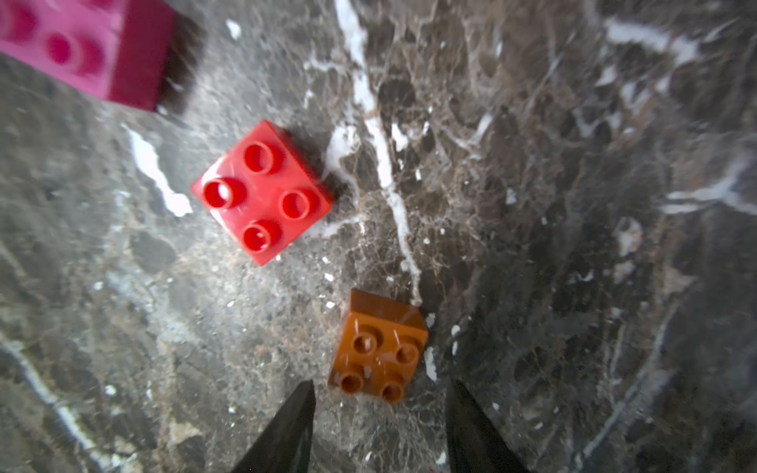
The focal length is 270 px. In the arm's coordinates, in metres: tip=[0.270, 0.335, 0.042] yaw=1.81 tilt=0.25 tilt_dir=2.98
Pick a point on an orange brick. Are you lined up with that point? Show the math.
Orange brick: at (385, 334)
Where the gripper would land: (375, 382)
Error right in the image ≈ 0.003 m
Error up in the image ≈ 0.018 m
Image right, in the arm's axes = (cos(yaw), sin(yaw)) = (cos(1.81), sin(1.81)) = (-0.237, 0.972)
Image up, in the arm's axes = (-sin(yaw), cos(yaw)) = (-0.972, -0.237)
Move = error right · image right + error up · image up = 0.003 · (-0.237, 0.972) + 0.018 · (-0.972, -0.237) = (-0.018, -0.001) m
New position = tip + move = (0.270, 0.335) + (-0.018, -0.001) = (0.252, 0.334) m
Length of the move = √((-0.018)² + (-0.001)²) = 0.018 m
Lined up (within 0.02 m)? 0.018 < 0.02, so yes
